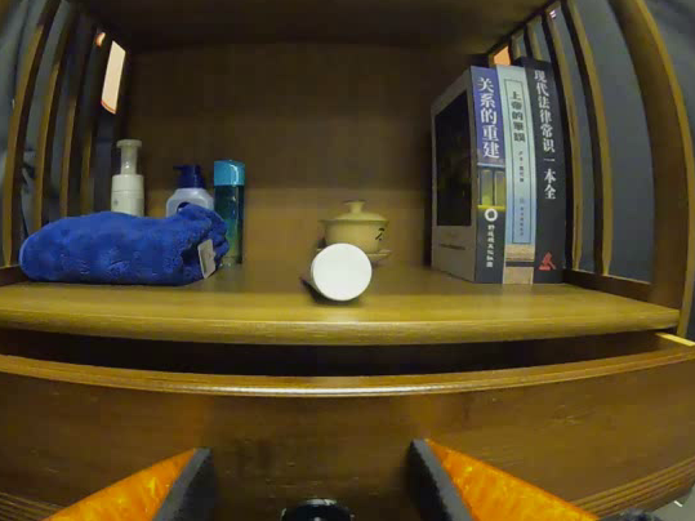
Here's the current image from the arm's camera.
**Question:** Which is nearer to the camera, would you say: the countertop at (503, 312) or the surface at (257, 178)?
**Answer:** countertop at (503, 312)

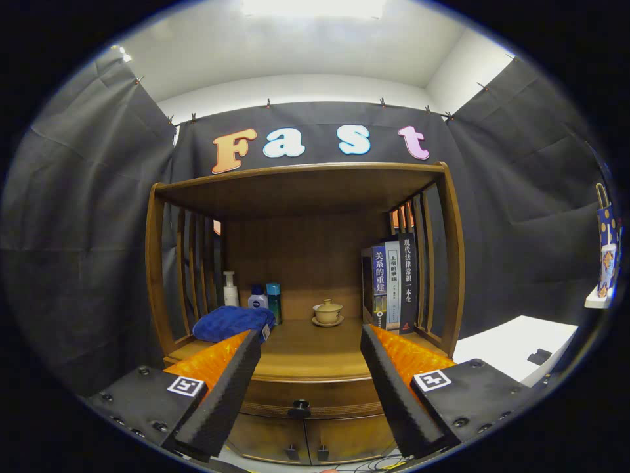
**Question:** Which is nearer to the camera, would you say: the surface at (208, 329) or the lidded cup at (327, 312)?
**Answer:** surface at (208, 329)

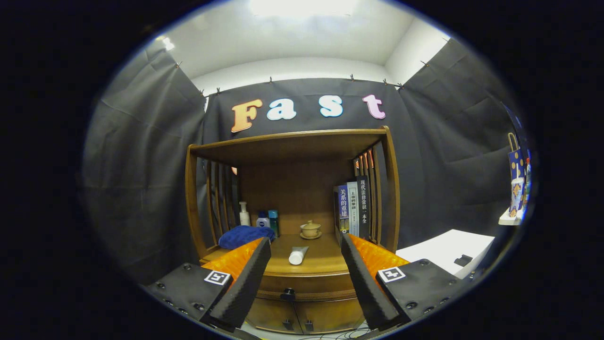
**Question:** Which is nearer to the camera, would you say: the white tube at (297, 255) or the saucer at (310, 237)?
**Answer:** white tube

